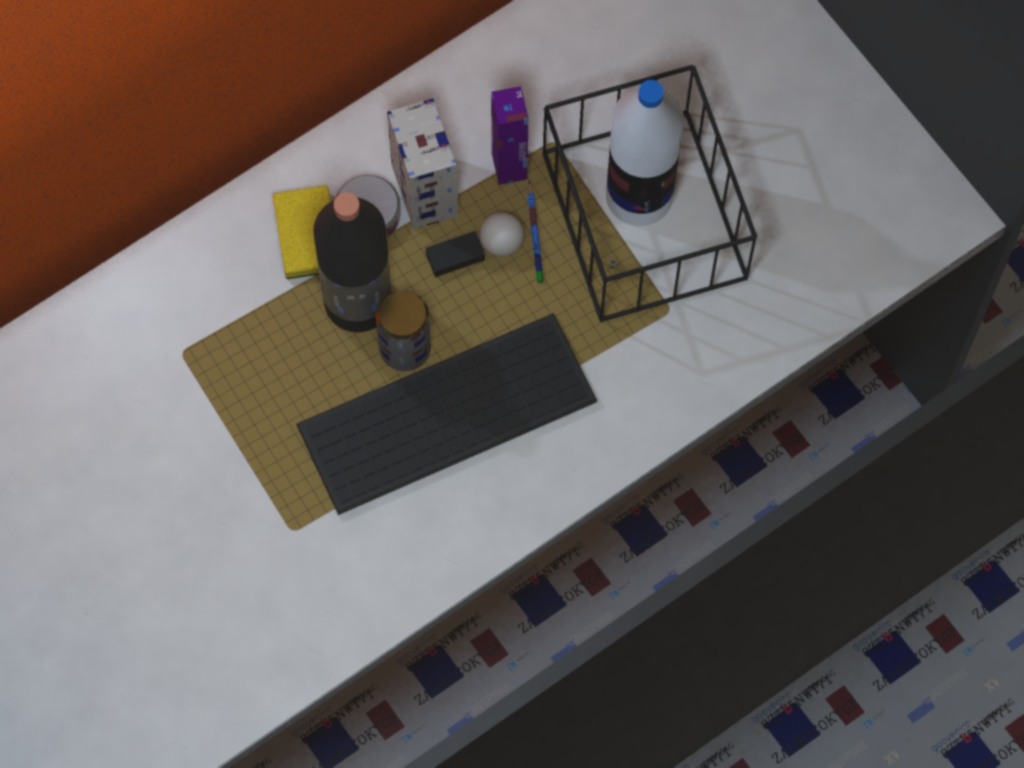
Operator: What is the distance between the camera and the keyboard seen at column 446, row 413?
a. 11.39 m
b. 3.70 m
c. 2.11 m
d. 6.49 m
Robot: b. 3.70 m
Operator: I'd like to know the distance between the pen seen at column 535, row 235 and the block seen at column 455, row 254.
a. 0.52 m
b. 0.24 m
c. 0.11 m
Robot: c. 0.11 m
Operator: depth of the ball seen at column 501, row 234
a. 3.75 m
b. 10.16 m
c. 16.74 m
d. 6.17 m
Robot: a. 3.75 m
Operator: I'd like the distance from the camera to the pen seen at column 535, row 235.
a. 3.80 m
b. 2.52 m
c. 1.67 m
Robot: a. 3.80 m
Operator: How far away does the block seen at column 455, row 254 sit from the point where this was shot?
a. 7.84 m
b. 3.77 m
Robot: b. 3.77 m
